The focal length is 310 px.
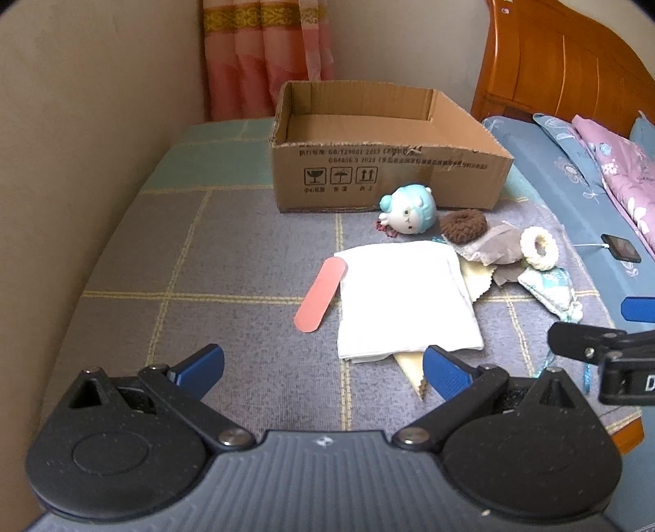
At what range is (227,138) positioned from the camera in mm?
417

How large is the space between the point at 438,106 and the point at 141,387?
0.520 m

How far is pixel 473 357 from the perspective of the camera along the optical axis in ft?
0.678

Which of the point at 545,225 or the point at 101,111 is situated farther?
the point at 545,225

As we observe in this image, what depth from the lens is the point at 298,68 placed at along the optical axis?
0.622 meters

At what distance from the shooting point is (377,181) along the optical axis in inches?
11.01

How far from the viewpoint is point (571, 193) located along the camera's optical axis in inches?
23.54

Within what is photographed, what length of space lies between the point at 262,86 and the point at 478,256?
65.5 centimetres

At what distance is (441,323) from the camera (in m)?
0.200

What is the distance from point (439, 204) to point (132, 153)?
15.66 inches

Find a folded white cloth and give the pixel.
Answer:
(405, 299)

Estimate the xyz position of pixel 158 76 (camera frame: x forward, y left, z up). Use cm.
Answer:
(36.8, 27.3, 32.9)

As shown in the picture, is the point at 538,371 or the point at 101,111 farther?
the point at 101,111

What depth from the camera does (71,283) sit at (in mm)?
226

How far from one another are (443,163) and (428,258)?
105mm

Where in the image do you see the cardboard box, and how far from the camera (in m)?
(385, 172), 0.272 m

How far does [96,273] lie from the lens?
0.249m

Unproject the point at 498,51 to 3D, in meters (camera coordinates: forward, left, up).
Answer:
(0.709, -0.604, 0.777)

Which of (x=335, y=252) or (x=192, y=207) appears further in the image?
(x=192, y=207)
